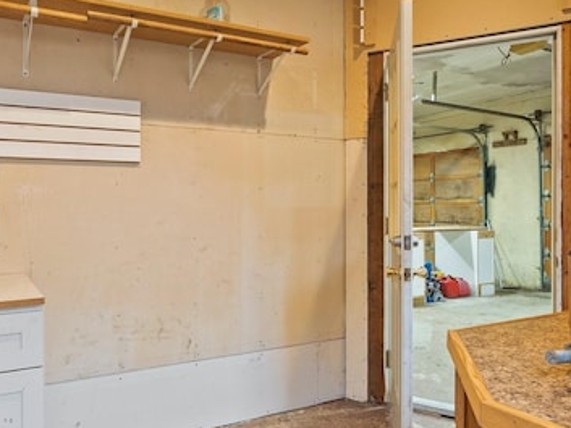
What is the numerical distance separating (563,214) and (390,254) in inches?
32.7

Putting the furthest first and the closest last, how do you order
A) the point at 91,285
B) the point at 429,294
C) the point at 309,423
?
1. the point at 429,294
2. the point at 309,423
3. the point at 91,285

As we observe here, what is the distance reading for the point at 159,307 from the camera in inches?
94.2

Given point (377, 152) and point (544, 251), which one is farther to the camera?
point (544, 251)

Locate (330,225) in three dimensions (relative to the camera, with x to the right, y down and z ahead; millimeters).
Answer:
(247, 65, 2996)

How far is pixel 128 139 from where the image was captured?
2256 mm

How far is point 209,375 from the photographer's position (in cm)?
254

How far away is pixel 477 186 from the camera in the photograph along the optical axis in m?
8.16

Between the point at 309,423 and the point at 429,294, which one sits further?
the point at 429,294

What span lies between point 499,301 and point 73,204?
5.91 meters

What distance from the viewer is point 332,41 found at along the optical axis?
2.99 m

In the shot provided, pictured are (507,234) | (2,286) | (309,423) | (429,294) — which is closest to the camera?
(2,286)

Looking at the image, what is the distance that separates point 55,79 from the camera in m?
2.07

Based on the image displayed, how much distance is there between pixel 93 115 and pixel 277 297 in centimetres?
140

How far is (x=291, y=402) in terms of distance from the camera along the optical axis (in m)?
2.84

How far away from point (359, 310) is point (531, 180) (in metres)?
5.51

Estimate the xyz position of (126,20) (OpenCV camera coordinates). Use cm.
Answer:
(-68, -83, 202)

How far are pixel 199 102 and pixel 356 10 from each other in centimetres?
115

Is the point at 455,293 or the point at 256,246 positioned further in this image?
the point at 455,293

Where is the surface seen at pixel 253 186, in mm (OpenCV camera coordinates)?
(-188, -151, 2697)

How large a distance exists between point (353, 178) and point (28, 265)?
187 centimetres

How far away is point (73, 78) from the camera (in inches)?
83.6

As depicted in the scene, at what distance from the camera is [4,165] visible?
1943 millimetres
